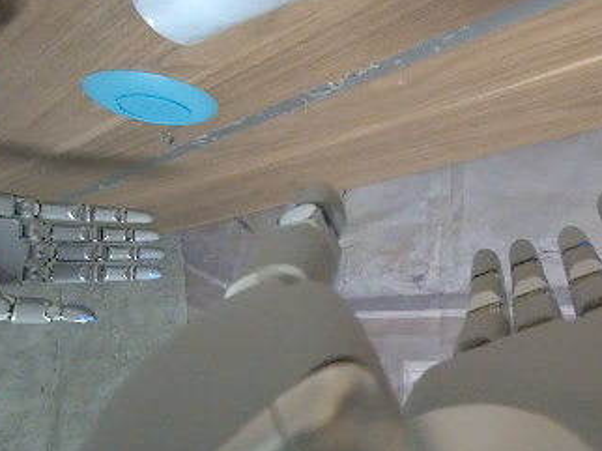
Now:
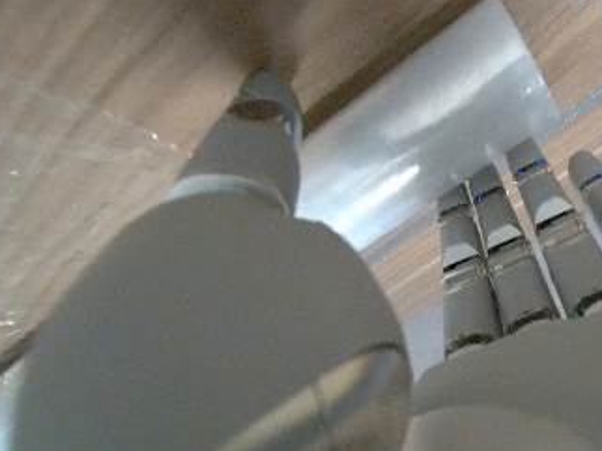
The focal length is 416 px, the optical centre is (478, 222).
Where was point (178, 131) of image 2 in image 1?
out of view
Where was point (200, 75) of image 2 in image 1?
out of view
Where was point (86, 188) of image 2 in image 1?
out of view
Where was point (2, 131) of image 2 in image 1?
out of view
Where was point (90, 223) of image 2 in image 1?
out of view
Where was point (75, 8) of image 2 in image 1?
out of view
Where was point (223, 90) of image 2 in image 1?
out of view
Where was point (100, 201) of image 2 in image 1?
out of view
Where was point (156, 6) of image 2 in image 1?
out of view
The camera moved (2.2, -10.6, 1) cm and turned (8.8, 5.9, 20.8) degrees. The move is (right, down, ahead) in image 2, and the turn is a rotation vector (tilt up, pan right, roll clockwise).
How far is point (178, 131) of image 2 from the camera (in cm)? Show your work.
Match in image 1: out of view, so can't triangulate
Estimated depth ≈ 13.1 cm
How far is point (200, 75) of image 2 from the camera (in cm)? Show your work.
Match in image 1: out of view, so can't triangulate
Estimated depth ≈ 11.9 cm
